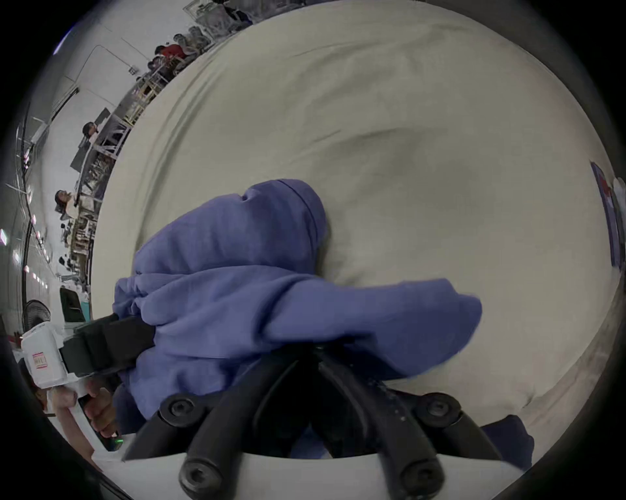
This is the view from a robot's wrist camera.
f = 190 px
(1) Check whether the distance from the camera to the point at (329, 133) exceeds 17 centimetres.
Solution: No.
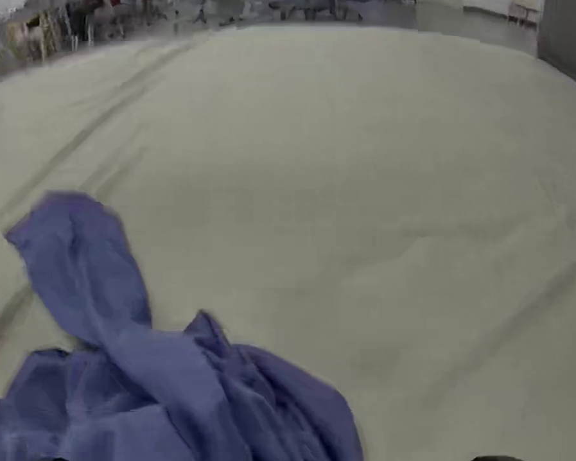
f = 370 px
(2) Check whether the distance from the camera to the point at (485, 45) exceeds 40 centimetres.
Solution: Yes.
